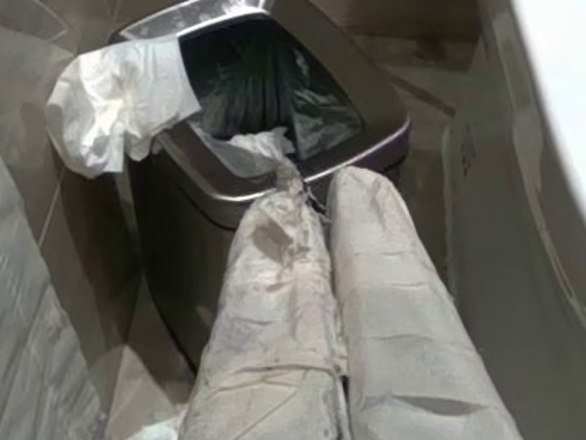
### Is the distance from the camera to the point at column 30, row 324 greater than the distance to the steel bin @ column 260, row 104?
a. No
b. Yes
a

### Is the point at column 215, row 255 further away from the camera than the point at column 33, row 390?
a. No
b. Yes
b

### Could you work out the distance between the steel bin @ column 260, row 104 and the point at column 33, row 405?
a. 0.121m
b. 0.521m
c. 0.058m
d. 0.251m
b

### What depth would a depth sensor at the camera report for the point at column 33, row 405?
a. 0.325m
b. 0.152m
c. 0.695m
a

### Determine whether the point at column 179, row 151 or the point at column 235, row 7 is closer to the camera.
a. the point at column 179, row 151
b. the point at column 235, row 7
a

